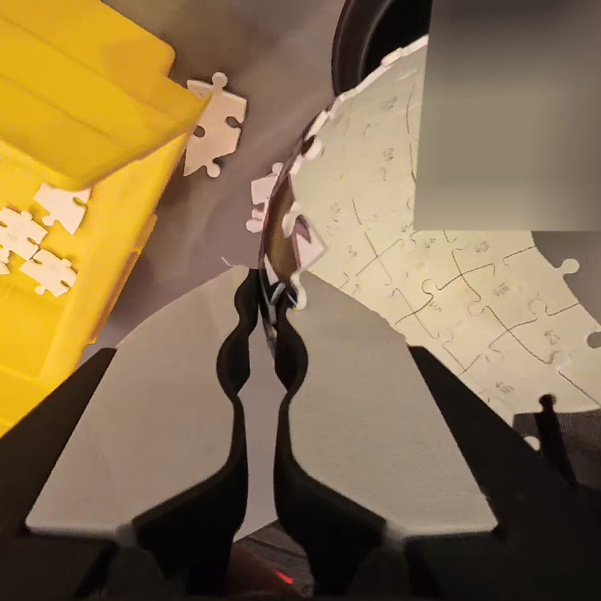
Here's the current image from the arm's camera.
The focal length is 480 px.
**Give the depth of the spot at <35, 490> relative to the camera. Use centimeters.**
around 6.4 cm

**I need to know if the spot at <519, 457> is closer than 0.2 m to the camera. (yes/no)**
yes

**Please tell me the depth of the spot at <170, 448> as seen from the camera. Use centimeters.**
around 7.2 cm

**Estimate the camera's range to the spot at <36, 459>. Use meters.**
around 0.068 m

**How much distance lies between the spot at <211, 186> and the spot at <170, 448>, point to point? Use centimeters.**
around 16.2 cm

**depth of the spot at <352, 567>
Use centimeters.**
around 7.0 cm

